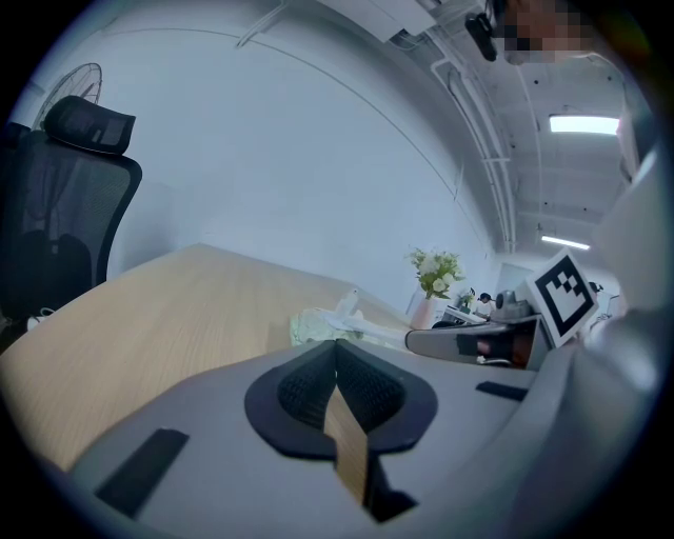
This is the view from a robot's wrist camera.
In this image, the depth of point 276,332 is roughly 26.1 cm.
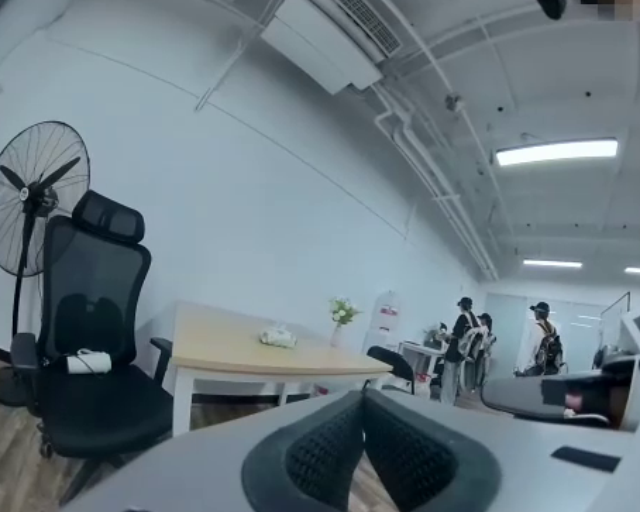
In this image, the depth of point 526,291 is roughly 344.3 cm.
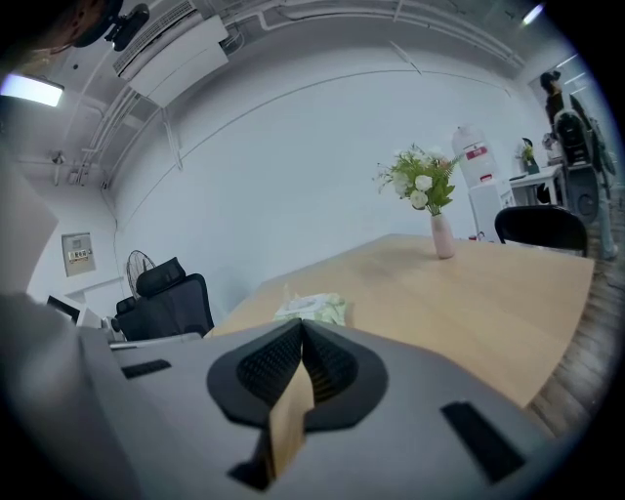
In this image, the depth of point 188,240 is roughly 110.8 cm.
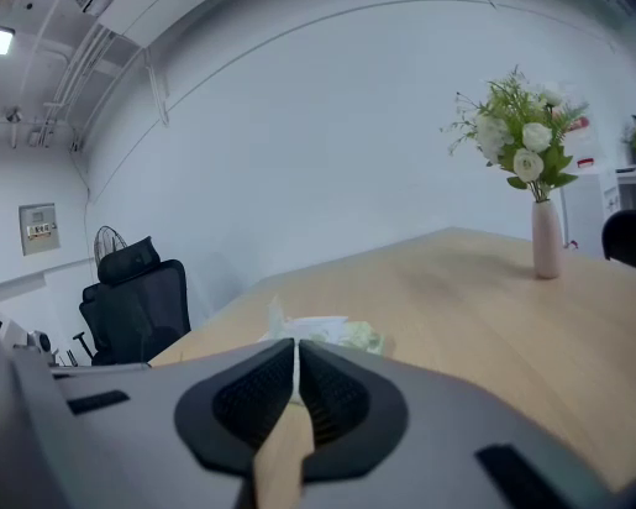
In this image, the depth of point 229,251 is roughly 100.7 cm.
